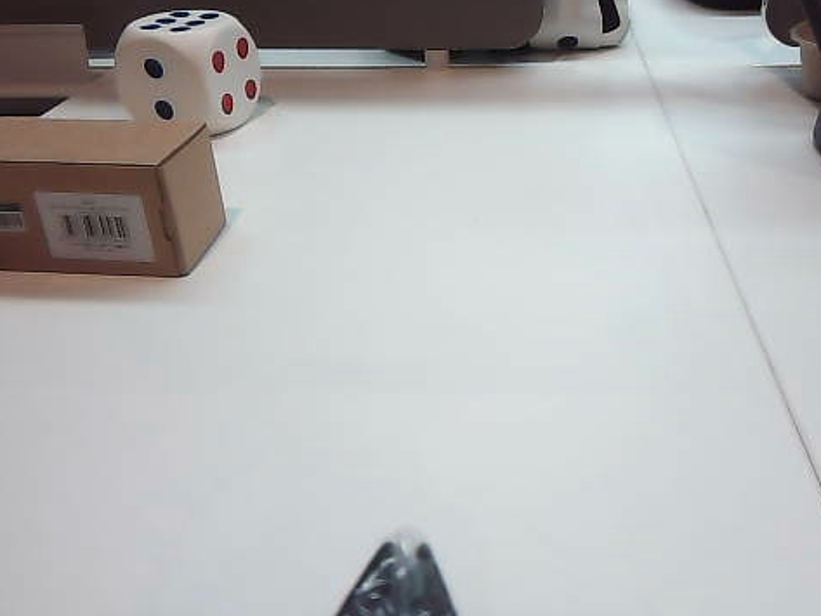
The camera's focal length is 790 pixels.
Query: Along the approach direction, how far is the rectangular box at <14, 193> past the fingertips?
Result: About 0.306 m, forward only.
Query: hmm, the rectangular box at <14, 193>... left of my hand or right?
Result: I'm going with left.
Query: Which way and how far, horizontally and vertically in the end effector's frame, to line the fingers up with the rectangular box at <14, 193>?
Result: You'd move 0.245 m left and 0.119 m down.
